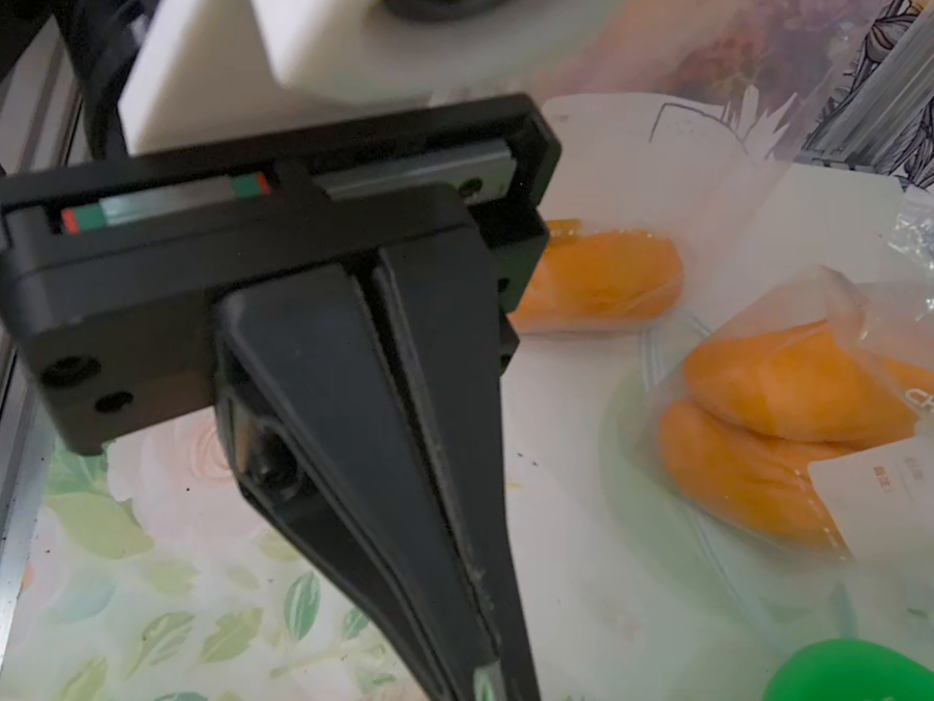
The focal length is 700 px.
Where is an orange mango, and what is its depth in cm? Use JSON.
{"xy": [745, 477], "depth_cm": 43.2}
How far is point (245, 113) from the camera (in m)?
0.104
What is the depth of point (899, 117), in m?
0.642
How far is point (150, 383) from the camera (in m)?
0.117
